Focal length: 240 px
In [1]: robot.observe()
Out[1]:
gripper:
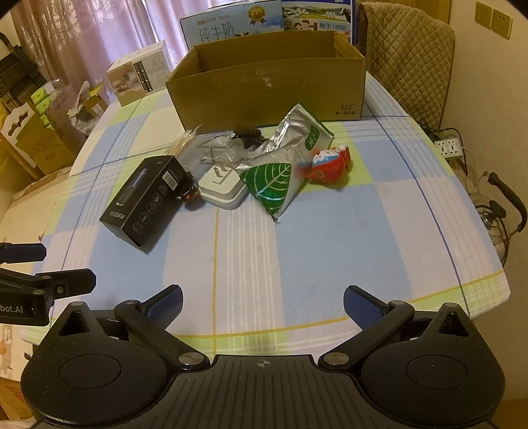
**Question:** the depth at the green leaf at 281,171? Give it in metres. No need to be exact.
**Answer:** 0.31 m

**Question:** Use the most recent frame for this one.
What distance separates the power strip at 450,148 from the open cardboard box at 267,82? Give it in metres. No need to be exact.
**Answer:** 0.73 m

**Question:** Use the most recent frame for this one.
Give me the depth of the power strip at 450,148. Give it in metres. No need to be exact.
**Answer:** 0.66 m

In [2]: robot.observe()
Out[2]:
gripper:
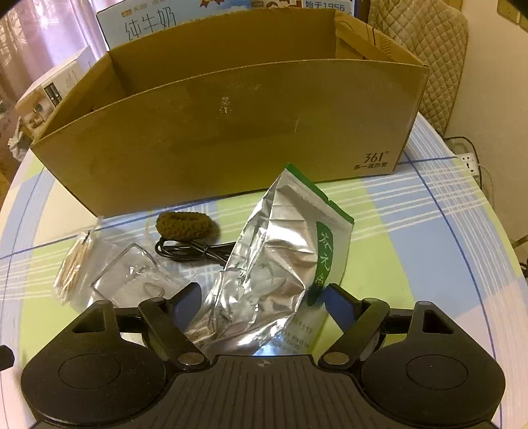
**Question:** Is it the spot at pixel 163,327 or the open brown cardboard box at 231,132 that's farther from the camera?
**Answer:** the open brown cardboard box at 231,132

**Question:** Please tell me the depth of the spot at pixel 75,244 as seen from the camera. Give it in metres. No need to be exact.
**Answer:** 0.19 m

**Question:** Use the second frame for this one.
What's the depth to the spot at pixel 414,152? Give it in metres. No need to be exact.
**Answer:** 0.25 m

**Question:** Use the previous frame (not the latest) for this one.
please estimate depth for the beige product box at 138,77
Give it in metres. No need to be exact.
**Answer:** 0.54 m

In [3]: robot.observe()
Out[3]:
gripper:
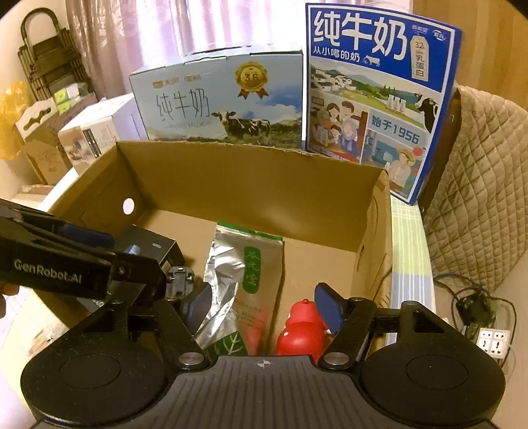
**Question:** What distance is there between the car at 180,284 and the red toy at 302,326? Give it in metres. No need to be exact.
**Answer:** 0.13 m

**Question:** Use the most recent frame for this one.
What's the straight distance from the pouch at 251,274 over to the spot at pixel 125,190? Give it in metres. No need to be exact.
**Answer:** 0.23 m

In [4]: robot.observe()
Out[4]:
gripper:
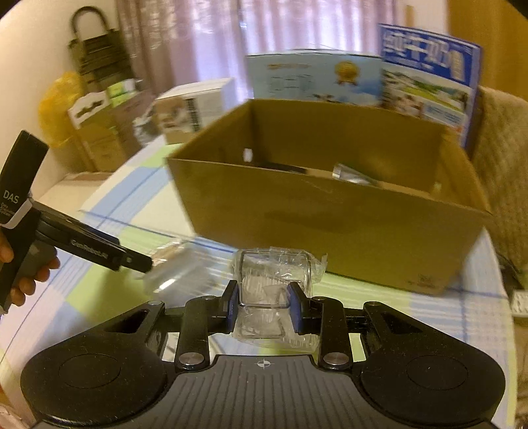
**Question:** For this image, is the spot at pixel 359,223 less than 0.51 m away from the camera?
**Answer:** yes

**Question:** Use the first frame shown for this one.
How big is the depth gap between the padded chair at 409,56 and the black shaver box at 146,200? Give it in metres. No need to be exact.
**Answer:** 0.30 m

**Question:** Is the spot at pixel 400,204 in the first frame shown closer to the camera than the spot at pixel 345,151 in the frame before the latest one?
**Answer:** yes

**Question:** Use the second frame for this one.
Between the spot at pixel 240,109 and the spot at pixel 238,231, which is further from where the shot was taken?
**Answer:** the spot at pixel 238,231

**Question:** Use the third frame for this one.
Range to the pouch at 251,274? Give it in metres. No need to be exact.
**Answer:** 0.24 m

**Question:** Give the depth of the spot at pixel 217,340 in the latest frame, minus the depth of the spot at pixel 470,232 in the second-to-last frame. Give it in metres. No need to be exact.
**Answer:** -0.19 m

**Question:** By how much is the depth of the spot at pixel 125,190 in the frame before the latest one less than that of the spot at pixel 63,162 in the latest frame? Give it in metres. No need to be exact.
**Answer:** 0.93 m

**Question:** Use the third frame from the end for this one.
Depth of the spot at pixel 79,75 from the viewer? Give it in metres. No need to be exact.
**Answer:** 0.30 m

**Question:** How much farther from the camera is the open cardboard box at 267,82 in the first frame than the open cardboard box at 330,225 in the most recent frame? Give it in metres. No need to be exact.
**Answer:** 0.13 m

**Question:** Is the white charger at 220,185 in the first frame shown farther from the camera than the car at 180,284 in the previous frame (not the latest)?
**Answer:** yes

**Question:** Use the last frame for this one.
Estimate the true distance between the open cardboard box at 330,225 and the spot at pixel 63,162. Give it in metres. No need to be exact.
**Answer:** 1.83 m

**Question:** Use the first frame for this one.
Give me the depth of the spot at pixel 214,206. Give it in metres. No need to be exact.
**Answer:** 0.34 m

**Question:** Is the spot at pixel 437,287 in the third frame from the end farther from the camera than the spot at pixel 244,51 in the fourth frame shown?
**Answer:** no

